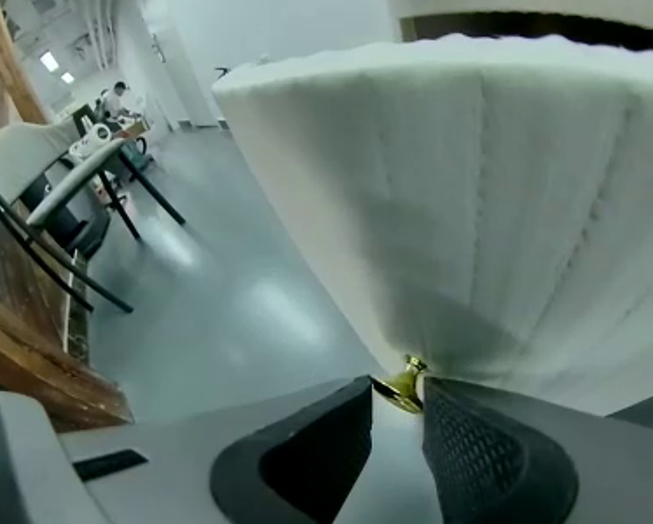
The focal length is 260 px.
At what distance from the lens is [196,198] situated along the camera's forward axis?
4.411 feet

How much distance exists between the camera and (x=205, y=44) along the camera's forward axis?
1524 millimetres

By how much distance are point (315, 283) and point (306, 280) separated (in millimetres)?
31

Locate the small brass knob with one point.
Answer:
(400,383)

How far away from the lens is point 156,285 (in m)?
0.943

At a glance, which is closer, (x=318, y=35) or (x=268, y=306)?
(x=268, y=306)

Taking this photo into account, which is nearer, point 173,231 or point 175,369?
point 175,369

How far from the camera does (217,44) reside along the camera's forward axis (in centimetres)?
141.2

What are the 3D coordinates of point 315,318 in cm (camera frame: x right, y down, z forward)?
(-2.8, 12.7, 59.8)

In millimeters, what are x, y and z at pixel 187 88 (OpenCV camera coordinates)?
(-1505, -1716, 2381)

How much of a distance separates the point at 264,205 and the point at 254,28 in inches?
36.29

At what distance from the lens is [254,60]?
1248mm

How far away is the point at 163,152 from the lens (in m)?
2.592

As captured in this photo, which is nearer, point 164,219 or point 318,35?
point 318,35

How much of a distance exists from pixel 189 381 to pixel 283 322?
0.287m

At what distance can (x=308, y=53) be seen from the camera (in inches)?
36.71

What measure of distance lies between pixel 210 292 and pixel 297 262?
292 millimetres

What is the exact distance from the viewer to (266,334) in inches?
24.50
